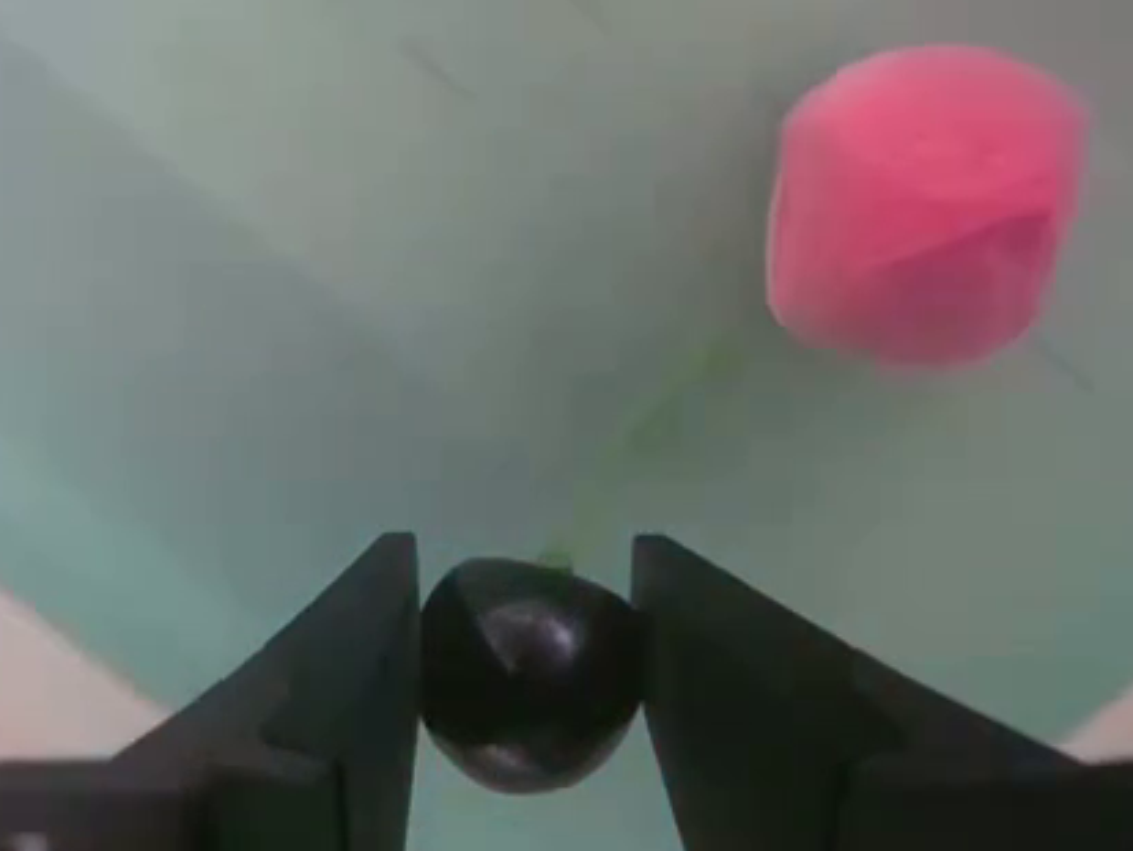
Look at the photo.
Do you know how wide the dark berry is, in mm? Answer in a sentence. The estimated width of the dark berry is 24 millimeters.
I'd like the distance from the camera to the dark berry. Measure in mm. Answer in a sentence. The camera is separated from the dark berry by 92 millimeters.
